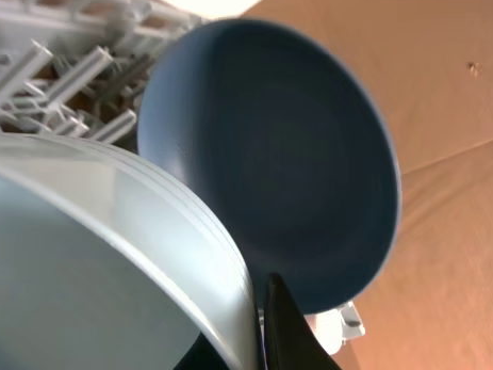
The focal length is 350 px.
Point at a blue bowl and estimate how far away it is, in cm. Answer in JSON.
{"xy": [262, 128], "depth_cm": 25.6}
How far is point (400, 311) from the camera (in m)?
0.619
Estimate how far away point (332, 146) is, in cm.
22.5
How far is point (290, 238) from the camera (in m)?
0.269
